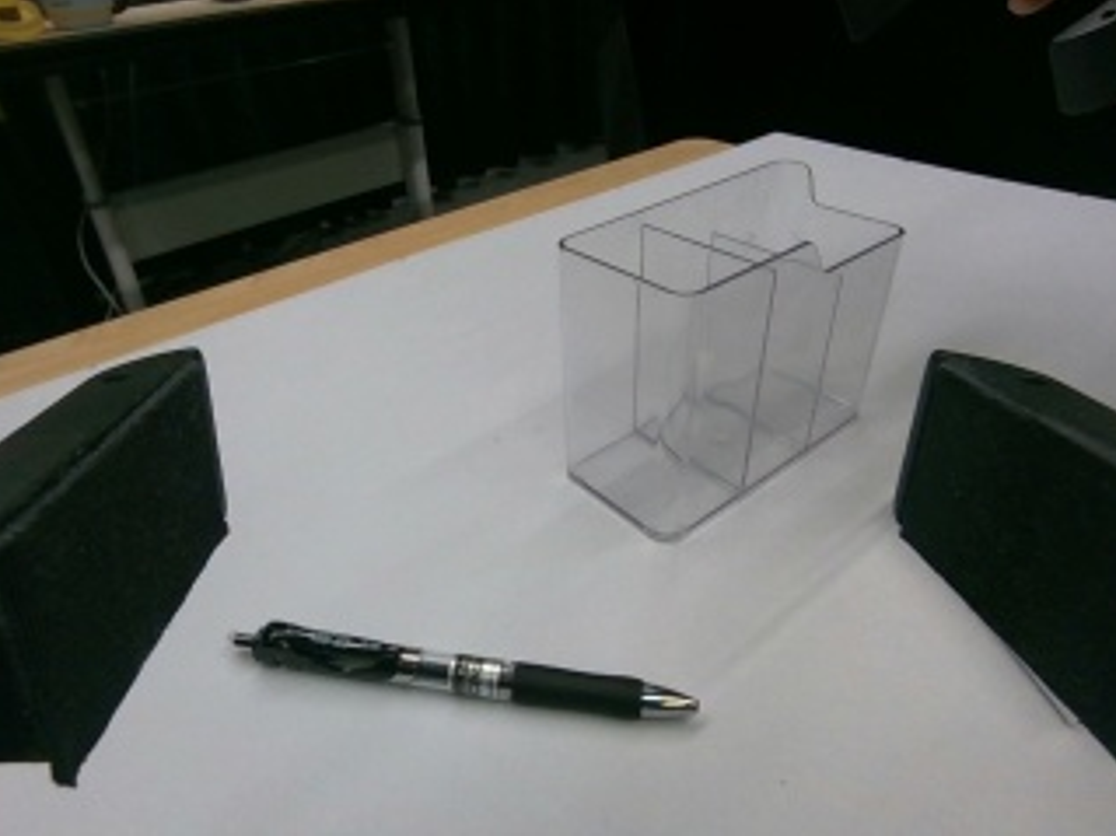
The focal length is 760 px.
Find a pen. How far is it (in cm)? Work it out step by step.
Position in the image: (292, 648)
Opposite edges: (232, 637), (695, 709)
Size in pixels = √((695 − 232)² + (709 − 637)²) = 469 px
Physical size ≈ 14.9 cm
Distance from the camera = focal length × physical size / size in pixels = 760 × 14.9 / 469 = 24.1 cm
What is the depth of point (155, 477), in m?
0.080
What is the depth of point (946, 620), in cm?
24.6
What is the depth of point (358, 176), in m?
1.946
